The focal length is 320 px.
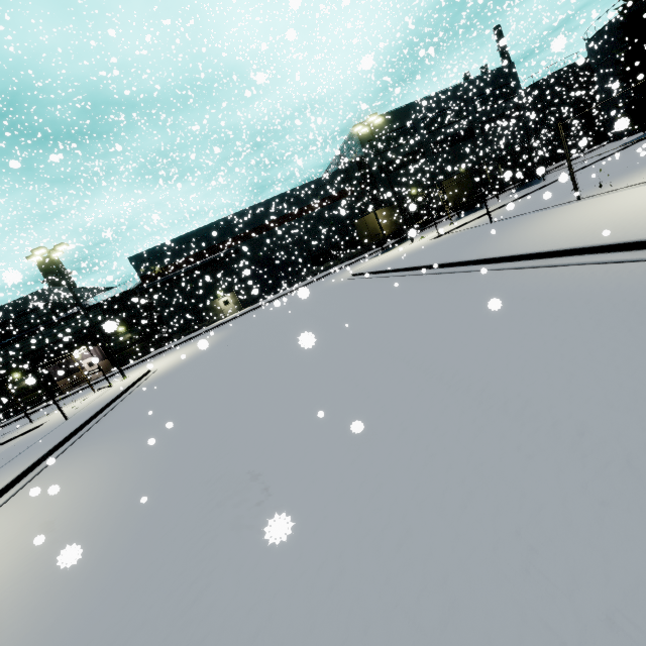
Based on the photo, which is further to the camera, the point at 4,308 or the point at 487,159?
the point at 4,308

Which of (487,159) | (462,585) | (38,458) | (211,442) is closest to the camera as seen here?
(462,585)

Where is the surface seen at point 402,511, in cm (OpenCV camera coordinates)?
(73, 174, 298)

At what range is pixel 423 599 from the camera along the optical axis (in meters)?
2.22

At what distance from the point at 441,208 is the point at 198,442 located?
152 feet

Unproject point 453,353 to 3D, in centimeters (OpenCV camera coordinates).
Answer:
(222, 52, 550)

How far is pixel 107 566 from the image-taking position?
4074 mm

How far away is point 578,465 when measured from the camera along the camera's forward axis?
2.65 meters

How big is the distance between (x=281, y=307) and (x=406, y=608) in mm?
23775

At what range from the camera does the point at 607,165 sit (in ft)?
67.0

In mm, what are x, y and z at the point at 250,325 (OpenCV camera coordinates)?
(-5059, 177, 22641)

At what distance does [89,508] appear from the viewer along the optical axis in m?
5.95

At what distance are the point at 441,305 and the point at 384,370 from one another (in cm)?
326

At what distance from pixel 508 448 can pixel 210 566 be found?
3.24 meters

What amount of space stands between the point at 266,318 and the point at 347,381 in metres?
16.8

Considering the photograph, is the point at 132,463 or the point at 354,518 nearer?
the point at 354,518

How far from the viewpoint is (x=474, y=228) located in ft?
62.1

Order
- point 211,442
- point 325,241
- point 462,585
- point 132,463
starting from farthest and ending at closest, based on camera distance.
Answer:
point 325,241
point 132,463
point 211,442
point 462,585

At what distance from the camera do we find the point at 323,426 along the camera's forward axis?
5047 millimetres

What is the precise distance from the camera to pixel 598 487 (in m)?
2.43

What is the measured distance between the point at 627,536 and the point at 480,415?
1707 mm

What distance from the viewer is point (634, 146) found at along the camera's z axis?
933 inches

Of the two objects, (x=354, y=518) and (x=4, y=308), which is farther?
(x=4, y=308)
